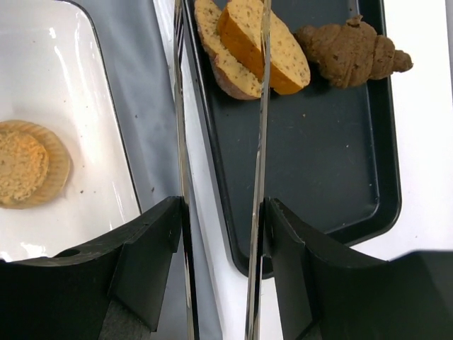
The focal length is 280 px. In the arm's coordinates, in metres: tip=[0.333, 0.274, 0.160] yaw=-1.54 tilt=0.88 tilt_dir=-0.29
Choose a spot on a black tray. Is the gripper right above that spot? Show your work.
Black tray: pixel (333, 164)
Spot straight below the gripper: (180, 180)
Error right in the image ≈ 0.192 m
Error up in the image ≈ 0.013 m
Image right, in the arm's axes = (cos(yaw), sin(yaw)) = (cos(-1.54), sin(-1.54)) = (0.031, -1.000)
Image up, in the arm's axes = (-sin(yaw), cos(yaw)) = (1.000, 0.031)
Move = error right × image right + error up × image up = 0.192 × (0.031, -1.000) + 0.013 × (1.000, 0.031) = (0.019, -0.192) m
Target = tip + move = (0.333, 0.274) + (0.019, -0.192) = (0.352, 0.082) m
Length of the move = √(0.019² + (-0.192)²) = 0.193 m
Lined up (within 0.02 m)? 0.193 ≥ 0.02, so no
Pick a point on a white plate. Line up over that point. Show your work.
White plate: pixel (54, 85)
Spot straight below the gripper: (180, 180)
Error right in the image ≈ -0.105 m
Error up in the image ≈ 0.082 m
Image right, in the arm's axes = (cos(yaw), sin(yaw)) = (cos(-1.54), sin(-1.54)) = (0.031, -1.000)
Image up, in the arm's axes = (-sin(yaw), cos(yaw)) = (1.000, 0.031)
Move = error right × image right + error up × image up = -0.105 × (0.031, -1.000) + 0.082 × (1.000, 0.031) = (0.079, 0.108) m
Target = tip + move = (0.333, 0.274) + (0.079, 0.108) = (0.412, 0.382) m
Length of the move = √(0.079² + 0.108²) = 0.134 m
Lined up to begin with (within 0.02 m)? 0.134 ≥ 0.02, so no
